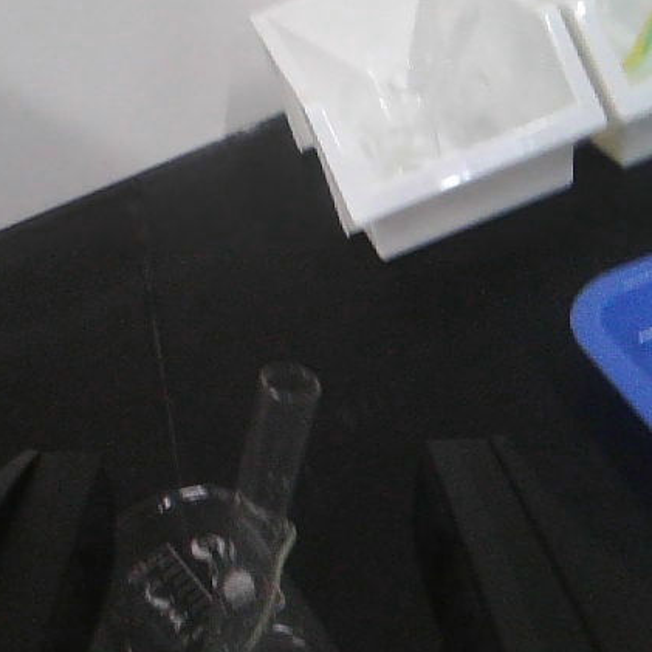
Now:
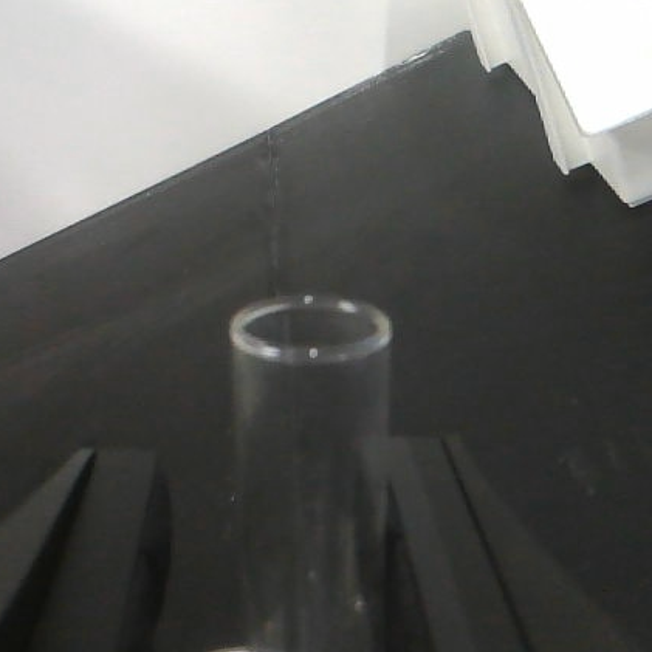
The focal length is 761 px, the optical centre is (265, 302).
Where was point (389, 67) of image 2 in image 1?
[228, 134]
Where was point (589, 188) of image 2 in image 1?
[362, 247]
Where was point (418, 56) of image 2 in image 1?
[250, 128]
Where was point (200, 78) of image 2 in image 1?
[79, 134]
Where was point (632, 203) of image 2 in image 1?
[386, 260]
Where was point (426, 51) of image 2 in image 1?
[255, 124]
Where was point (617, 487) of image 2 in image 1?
[367, 430]
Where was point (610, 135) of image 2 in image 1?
[370, 221]
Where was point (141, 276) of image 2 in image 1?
[33, 294]
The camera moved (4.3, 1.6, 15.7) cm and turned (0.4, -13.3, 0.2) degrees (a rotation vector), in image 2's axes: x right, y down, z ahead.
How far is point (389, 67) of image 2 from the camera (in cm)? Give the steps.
In image 1: (228, 134)
Lens distortion: small
Corrected for the turn = (228, 134) rotated by (-0.4, 13.3, -0.2) degrees = (406, 137)
Parallax in y = 137 - 67 = 70 px
Pixels from centre = 137 - 302 = -165 px
Depth = (focal length * move down - pixels from centre * move ahead) / parallax = (761 * 1.6 - (-165) * 15.7) / 70 = (1217.6 - (-2590.5)) / 70 = 3808.1 / 70 = 54.4 cm
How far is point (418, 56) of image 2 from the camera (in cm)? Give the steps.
In image 1: (250, 128)
Lens distortion: small
Corrected for the turn = (250, 128) rotated by (-0.4, 13.3, -0.2) degrees = (428, 129)
Parallax in y = 129 - 56 = 73 px
Pixels from centre = 129 - 302 = -173 px
Depth = (focal length * move down - pixels from centre * move ahead) / parallax = (761 * 1.6 - (-173) * 15.7) / 73 = (1217.6 - (-2716.1)) / 73 = 3933.7 / 73 = 53.9 cm
